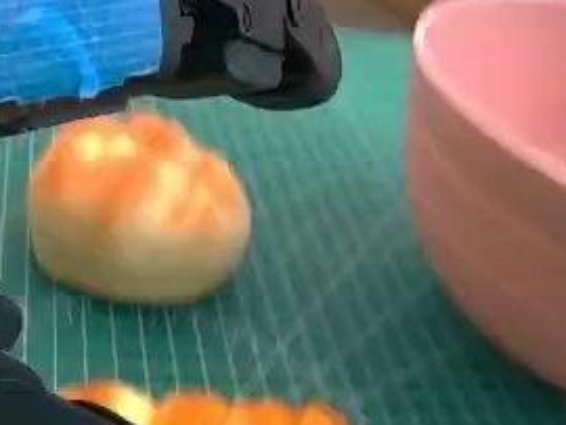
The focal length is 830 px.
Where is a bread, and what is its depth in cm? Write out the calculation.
Position in the image: (137, 212)
Endpoints: (28, 207), (248, 207)
Apparent size = 248 - 28 = 220 px
Physical size ~ 7.6 cm
Depth = focal length * physical size / apparent size = 830 * 7.6 / 220 = 28.7 cm
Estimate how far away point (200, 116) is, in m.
0.407
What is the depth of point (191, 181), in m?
0.276
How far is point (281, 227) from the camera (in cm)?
34.7
